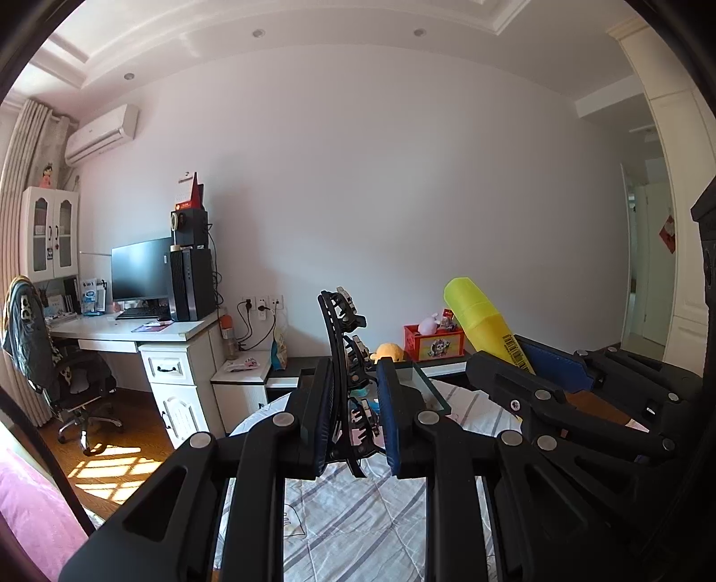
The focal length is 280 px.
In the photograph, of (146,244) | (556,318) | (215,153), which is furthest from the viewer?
(556,318)

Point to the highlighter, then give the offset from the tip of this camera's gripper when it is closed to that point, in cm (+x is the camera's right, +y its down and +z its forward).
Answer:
[479,323], offset (6.6, -2.0, 0.0)

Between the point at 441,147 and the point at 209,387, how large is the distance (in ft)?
6.582

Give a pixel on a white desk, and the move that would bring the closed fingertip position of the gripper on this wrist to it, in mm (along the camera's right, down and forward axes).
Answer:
(134,331), offset (-1088, 151, 927)

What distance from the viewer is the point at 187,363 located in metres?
1.060

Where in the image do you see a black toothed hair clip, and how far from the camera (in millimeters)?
[347,321], 135 millimeters

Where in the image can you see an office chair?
[67, 381]

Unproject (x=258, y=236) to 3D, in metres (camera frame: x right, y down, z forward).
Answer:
(-0.556, -0.349, 1.549)

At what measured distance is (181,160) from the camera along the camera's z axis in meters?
1.427

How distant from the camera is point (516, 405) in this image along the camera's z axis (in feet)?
0.310

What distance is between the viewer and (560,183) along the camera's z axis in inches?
66.74

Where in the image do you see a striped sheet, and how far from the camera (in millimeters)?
[349, 515], 277 millimeters

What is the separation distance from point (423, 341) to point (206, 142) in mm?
1867

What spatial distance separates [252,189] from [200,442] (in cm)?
169.4

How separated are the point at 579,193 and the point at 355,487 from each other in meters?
2.739

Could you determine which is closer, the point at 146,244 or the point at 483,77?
the point at 146,244

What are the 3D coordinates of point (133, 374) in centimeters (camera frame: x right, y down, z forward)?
(-172.7, 62.5, 160.5)

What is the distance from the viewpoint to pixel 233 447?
0.069 metres

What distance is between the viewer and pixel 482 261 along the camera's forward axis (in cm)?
171.2

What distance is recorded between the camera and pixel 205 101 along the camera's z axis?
4.521ft

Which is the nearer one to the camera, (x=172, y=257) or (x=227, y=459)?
(x=227, y=459)

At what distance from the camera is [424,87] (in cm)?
151.5
